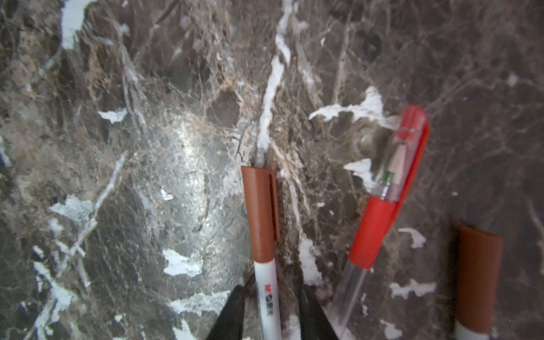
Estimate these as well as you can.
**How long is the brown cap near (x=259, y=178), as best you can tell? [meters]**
Roughly 0.040 m

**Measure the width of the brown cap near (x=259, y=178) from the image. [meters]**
Roughly 0.015 m

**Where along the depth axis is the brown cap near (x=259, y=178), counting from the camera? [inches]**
Roughly 3.3 in

